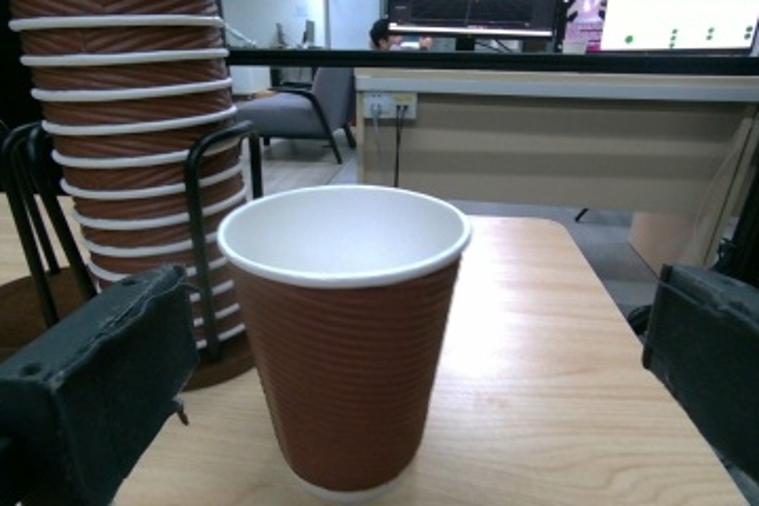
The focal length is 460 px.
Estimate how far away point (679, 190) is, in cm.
146.0
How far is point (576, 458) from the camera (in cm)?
20.4
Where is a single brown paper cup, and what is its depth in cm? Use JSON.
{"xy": [346, 338], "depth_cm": 13.7}
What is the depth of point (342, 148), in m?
3.66
